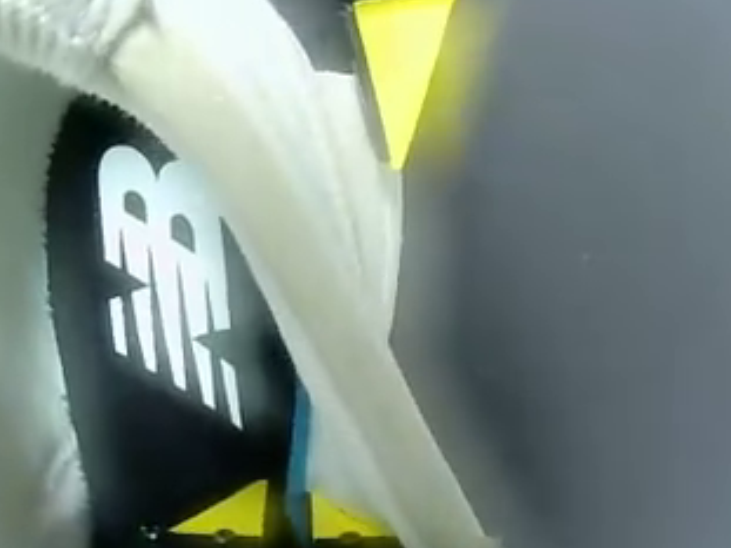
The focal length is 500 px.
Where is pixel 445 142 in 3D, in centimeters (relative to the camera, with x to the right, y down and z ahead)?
(2.1, -3.3, 12.2)

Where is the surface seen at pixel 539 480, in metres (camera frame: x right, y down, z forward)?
(0.050, 0.056, 0.123)

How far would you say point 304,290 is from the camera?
75 mm

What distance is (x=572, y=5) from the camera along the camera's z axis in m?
0.12

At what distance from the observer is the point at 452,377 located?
0.12 metres

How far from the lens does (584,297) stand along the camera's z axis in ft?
0.39

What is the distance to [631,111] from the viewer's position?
11.6 centimetres

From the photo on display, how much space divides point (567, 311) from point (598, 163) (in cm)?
3.9

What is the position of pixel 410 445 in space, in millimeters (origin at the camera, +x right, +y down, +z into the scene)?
(8, 29, 80)

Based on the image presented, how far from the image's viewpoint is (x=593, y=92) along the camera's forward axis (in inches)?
4.60

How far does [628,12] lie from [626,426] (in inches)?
4.54

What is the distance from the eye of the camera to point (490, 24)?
0.389 ft

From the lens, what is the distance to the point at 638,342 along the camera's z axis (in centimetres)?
11.9

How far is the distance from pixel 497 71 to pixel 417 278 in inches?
2.29

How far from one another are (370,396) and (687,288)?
98mm

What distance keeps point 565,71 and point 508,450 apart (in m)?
0.10

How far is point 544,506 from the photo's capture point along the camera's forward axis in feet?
0.41

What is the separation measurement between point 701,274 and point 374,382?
10.2cm
